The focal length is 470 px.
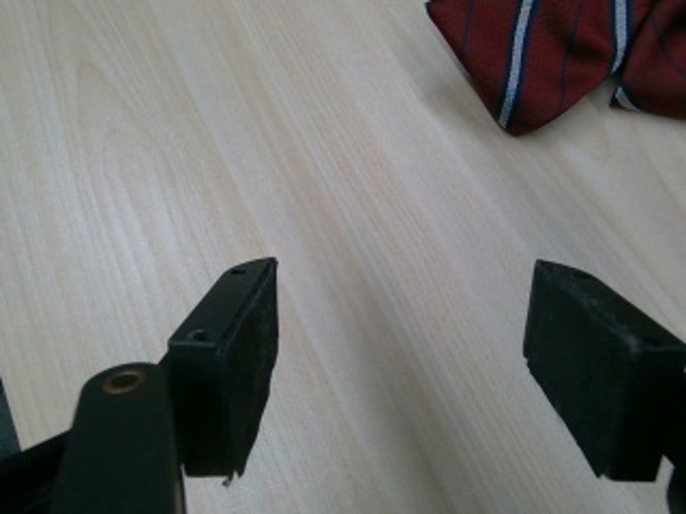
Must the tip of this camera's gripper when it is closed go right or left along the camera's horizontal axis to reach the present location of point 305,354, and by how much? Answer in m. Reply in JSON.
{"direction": "left", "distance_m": 0.026}

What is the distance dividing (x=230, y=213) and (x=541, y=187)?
0.119 meters

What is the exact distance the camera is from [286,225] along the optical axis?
17.8 centimetres

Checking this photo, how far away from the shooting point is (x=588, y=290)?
0.083 meters

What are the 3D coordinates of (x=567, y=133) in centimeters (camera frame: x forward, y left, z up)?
(18.0, -8.8, 4.8)

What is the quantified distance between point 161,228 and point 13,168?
0.071 m

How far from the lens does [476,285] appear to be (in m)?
0.168

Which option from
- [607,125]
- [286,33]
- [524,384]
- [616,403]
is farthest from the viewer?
[286,33]

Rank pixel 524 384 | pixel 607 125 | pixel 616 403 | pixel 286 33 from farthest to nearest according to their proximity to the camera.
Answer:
1. pixel 286 33
2. pixel 607 125
3. pixel 524 384
4. pixel 616 403

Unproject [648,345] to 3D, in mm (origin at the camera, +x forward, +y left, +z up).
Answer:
(66, -44, -13)

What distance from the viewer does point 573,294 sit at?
8.3 centimetres

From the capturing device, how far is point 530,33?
0.164 m

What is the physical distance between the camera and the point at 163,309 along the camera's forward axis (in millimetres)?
174

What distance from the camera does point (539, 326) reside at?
0.317ft

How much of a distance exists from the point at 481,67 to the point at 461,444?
0.439ft

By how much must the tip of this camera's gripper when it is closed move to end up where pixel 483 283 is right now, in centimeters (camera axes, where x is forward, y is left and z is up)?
(5.6, -3.9, -0.3)

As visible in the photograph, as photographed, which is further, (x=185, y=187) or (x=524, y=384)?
(x=185, y=187)

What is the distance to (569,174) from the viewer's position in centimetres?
17.6

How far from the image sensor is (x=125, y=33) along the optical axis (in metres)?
0.207

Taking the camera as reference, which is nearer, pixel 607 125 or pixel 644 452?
pixel 644 452

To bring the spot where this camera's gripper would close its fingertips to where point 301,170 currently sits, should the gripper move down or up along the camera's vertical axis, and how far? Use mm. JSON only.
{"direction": "up", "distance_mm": 41}

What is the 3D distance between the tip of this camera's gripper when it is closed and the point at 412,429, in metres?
0.069

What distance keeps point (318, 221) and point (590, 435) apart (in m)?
0.121

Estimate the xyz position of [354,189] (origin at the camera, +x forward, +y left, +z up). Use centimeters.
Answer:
(18.0, -0.5, 2.6)

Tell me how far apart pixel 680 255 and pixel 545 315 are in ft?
0.359

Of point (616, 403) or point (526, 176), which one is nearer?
point (616, 403)
